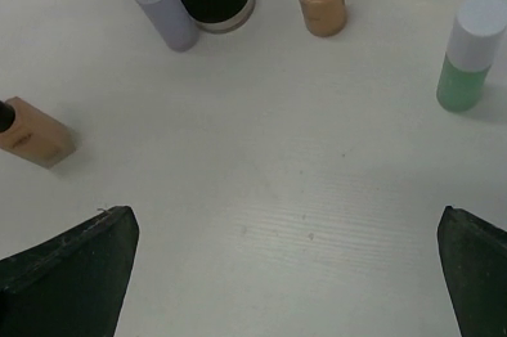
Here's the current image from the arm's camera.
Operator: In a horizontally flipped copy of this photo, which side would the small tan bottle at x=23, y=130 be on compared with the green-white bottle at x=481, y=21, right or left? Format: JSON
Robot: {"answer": "right"}
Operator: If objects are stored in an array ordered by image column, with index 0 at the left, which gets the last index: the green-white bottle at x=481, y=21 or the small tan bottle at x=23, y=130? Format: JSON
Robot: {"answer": "the green-white bottle"}
